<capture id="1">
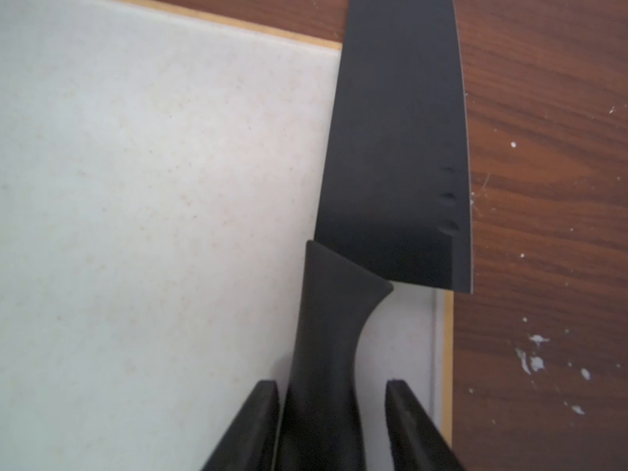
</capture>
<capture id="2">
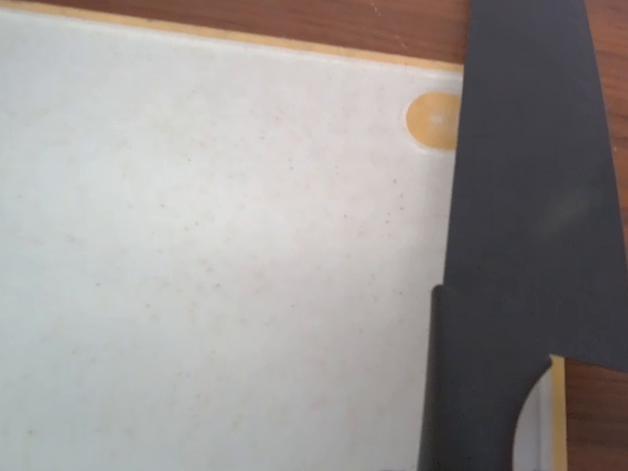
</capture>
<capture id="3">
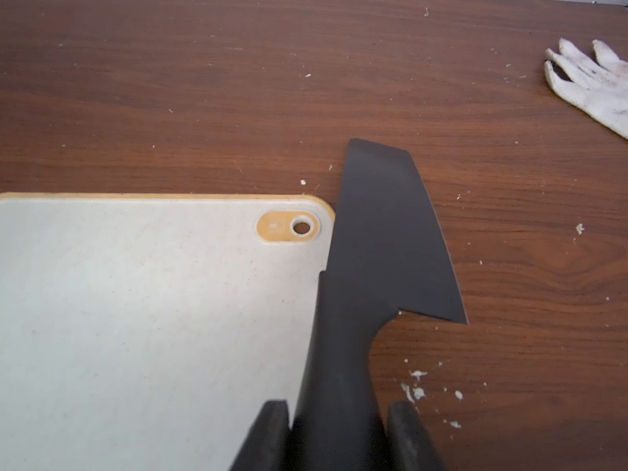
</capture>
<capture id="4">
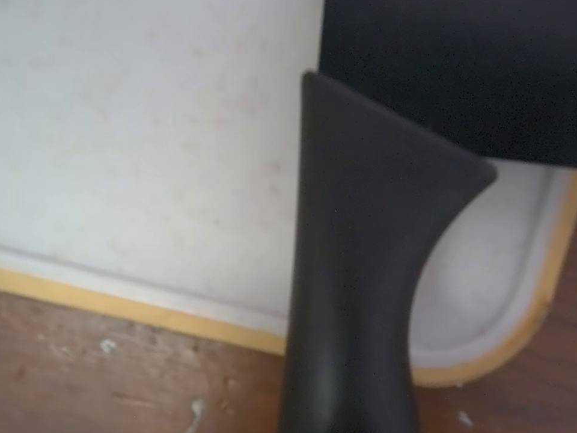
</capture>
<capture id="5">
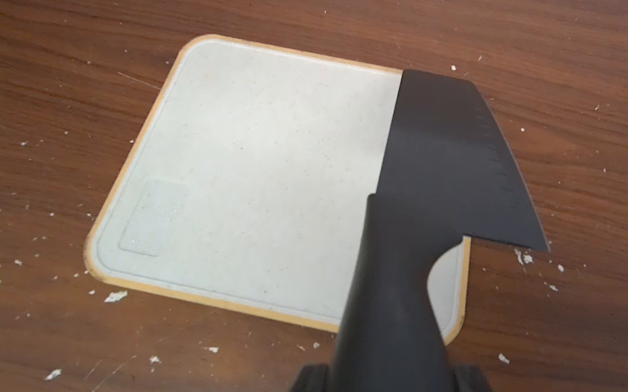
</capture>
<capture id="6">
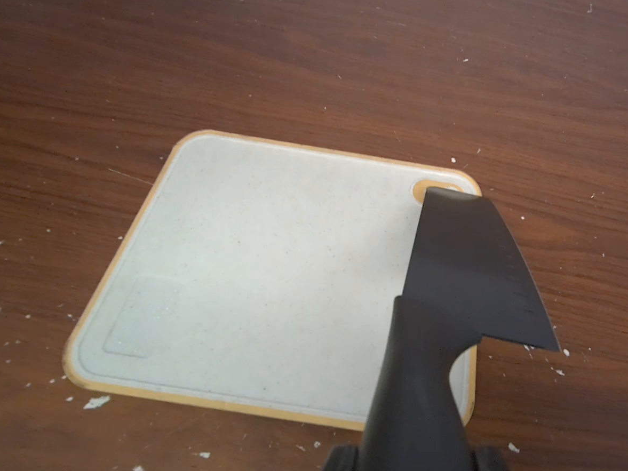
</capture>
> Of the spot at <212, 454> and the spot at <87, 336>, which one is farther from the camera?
The spot at <87, 336>.
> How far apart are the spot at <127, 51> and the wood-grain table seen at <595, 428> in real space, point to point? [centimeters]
Roughly 53.9 centimeters.
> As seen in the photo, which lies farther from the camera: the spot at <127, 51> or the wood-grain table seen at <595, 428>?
The spot at <127, 51>.
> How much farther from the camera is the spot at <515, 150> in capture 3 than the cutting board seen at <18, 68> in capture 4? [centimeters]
21.5 centimeters.
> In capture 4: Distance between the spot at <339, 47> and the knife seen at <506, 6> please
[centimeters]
Roughly 3.1 centimeters.
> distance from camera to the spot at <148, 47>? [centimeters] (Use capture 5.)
Roughly 37.2 centimeters.
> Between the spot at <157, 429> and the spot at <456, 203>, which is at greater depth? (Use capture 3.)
The spot at <456, 203>.
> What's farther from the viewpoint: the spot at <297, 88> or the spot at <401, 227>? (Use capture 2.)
The spot at <297, 88>.
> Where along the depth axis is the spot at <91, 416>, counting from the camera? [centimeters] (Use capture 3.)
Roughly 17.6 centimeters.
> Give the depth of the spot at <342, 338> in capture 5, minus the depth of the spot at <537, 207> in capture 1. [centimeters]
-4.5 centimeters.
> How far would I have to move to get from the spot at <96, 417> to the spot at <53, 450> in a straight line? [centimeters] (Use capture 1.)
Roughly 1.5 centimeters.
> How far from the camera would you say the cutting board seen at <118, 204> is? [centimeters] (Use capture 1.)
Roughly 11.2 centimeters.
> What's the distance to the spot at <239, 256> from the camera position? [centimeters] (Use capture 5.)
Roughly 29.2 centimeters.
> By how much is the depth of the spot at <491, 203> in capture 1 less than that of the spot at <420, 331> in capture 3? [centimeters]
7.8 centimeters.
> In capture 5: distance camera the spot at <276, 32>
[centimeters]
Roughly 36.7 centimeters.
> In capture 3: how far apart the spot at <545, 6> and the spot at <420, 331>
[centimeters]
Roughly 53.9 centimeters.
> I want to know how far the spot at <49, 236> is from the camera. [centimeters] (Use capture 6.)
Roughly 32.8 centimeters.
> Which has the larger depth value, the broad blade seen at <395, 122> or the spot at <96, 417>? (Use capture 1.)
The broad blade seen at <395, 122>.
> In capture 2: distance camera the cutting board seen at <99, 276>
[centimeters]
Roughly 16.6 centimeters.
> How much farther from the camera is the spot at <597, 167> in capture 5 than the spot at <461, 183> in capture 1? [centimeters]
16.7 centimeters.
